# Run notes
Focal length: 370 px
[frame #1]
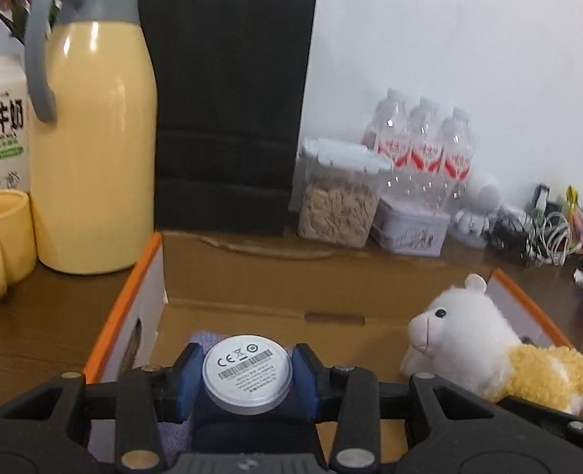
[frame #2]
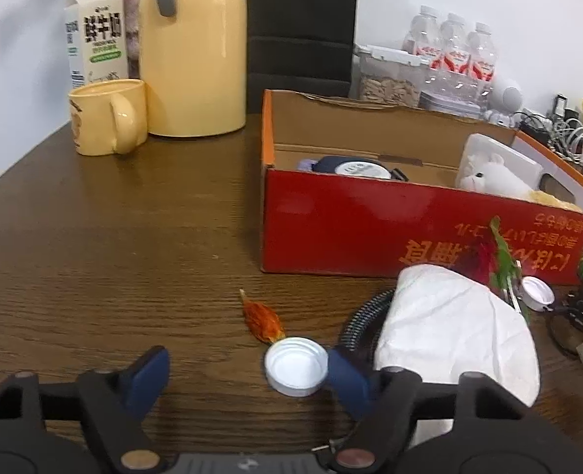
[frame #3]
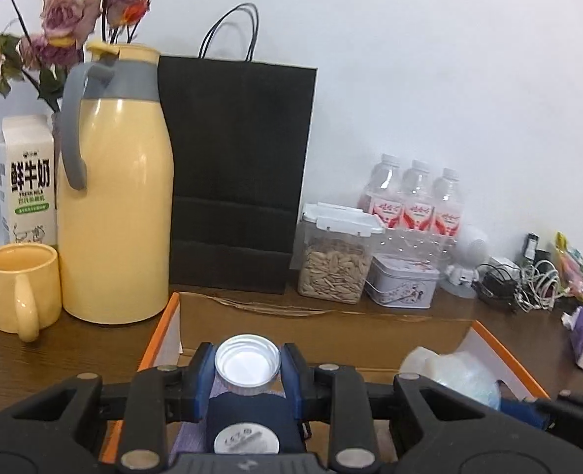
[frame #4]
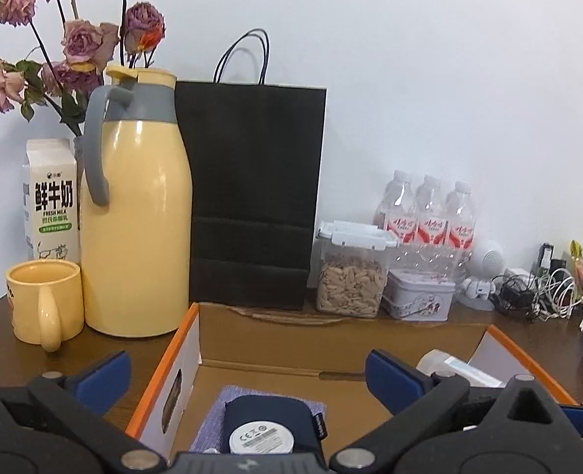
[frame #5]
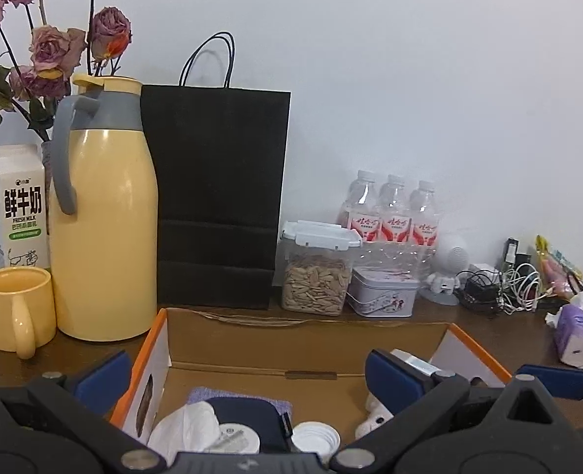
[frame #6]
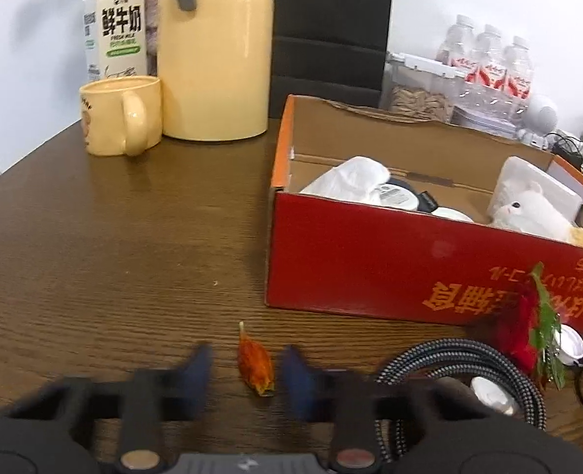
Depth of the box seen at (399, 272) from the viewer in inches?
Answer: 7.0
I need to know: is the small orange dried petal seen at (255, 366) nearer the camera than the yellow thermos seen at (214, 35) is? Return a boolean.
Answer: True
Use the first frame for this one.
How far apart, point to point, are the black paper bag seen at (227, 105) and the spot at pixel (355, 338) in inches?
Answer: 12.0
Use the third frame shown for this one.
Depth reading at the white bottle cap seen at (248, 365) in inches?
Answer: 5.3
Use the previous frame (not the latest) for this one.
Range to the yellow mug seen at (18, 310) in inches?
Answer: 11.5
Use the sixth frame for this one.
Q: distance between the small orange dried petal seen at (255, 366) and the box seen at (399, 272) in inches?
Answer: 3.3
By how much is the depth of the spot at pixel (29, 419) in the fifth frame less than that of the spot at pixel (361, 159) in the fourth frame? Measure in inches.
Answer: 22.1
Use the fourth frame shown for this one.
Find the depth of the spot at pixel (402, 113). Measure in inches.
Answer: 24.3
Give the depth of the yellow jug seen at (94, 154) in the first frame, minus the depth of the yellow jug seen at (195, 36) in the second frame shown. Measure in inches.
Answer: -3.0
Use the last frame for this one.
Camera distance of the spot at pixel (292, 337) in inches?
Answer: 7.2
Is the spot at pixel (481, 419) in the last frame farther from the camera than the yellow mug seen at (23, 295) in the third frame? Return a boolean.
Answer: False
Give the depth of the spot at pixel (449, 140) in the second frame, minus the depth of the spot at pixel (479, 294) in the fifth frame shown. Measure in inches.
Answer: -10.7
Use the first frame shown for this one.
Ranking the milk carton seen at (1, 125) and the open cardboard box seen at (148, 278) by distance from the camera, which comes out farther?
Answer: milk carton
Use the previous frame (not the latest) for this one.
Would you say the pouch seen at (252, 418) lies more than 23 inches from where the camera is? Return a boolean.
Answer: False
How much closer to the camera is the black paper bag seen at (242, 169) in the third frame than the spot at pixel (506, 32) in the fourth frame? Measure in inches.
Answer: 4.1
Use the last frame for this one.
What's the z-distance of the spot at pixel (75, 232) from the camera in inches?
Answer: 9.4
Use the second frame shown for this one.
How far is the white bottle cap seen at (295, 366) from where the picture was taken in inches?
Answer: 6.3
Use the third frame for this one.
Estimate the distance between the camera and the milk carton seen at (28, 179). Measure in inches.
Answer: 15.2
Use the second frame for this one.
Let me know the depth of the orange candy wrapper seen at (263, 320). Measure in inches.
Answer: 7.1
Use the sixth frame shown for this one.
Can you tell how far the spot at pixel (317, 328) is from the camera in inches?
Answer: 7.5
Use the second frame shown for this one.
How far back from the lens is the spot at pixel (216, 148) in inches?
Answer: 16.1
